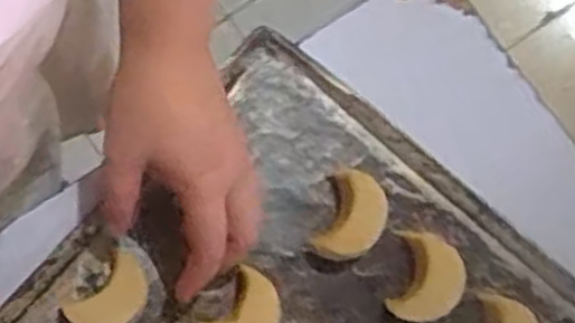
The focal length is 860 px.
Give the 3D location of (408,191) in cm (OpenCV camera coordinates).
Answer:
(8.2, 2.2, 61.7)

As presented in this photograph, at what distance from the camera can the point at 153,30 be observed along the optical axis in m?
0.474

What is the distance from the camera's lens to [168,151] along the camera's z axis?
1.616 feet

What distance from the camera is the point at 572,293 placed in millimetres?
624

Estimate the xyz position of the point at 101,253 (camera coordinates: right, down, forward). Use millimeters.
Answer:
(-123, 61, 559)

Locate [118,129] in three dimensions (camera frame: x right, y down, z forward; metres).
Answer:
(-0.099, -0.019, 0.501)

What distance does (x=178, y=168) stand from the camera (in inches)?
19.51

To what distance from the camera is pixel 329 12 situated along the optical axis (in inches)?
55.36

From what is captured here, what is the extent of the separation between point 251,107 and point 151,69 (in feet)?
0.470

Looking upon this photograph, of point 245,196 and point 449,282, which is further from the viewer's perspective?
point 449,282

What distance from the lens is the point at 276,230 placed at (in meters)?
0.601

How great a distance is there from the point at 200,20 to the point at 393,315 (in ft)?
0.805

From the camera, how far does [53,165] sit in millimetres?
641

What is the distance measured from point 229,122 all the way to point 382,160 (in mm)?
143

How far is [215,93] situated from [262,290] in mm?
138

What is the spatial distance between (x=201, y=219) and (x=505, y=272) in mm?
233

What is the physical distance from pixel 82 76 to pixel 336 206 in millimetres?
200

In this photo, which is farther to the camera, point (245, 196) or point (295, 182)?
point (295, 182)

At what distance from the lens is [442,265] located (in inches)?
23.23

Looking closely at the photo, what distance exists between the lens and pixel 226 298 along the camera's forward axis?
578mm

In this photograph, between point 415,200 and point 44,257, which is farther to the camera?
point 415,200
